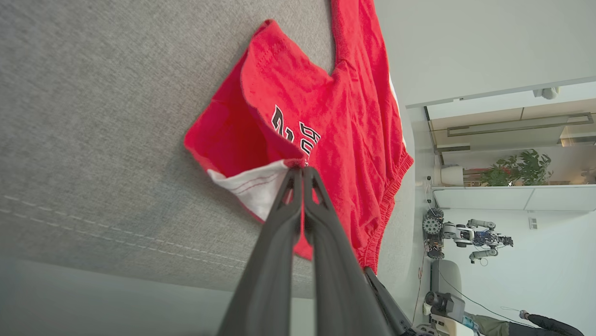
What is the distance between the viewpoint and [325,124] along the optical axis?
21.1 cm

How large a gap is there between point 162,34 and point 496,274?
3719mm

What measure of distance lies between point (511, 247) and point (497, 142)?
1.445m

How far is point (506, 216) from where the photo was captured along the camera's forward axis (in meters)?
2.879

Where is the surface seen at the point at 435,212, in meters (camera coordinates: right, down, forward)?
(1.581, 0.513, 2.731)

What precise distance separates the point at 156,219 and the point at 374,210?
23.8cm

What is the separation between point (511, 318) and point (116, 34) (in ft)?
12.270

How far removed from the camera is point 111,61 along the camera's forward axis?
9.9 cm

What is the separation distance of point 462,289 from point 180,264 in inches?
140.56

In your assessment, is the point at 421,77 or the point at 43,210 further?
the point at 421,77

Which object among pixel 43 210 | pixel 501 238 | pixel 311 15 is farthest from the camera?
pixel 501 238

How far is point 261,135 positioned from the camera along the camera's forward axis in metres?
0.158

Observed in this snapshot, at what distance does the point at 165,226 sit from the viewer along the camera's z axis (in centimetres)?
13.8

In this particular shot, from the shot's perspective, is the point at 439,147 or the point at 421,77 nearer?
the point at 421,77

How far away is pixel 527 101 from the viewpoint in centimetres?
271.1

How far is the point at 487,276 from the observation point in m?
2.712

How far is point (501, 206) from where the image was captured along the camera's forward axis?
2.881m

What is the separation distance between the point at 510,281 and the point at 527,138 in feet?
6.197

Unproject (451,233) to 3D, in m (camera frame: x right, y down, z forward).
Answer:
(1.638, 0.704, 2.527)

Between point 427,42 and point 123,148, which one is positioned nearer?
point 123,148

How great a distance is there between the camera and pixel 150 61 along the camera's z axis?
0.110m

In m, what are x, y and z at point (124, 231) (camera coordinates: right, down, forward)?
(-0.092, 0.034, 0.123)

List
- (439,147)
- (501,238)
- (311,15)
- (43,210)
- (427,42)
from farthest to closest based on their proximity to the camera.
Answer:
(439,147), (501,238), (427,42), (311,15), (43,210)
